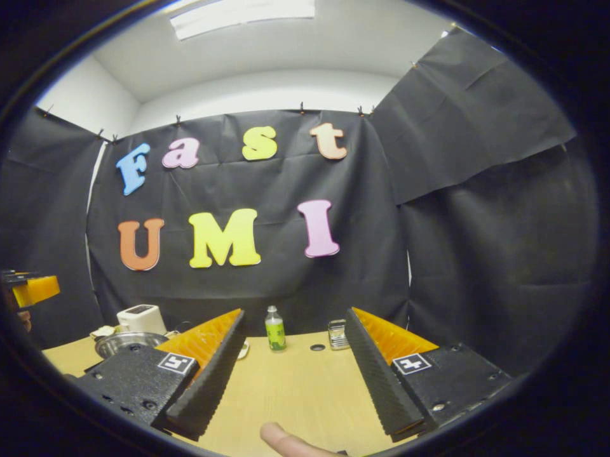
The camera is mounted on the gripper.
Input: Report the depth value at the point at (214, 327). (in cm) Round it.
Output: 11 centimetres
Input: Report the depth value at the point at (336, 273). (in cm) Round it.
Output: 94 centimetres
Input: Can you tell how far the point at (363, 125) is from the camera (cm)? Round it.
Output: 106 centimetres
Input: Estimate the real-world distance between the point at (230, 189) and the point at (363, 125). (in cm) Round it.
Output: 89 centimetres
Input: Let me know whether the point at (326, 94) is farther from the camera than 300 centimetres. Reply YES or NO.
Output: NO
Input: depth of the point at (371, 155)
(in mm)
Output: 1024 millimetres
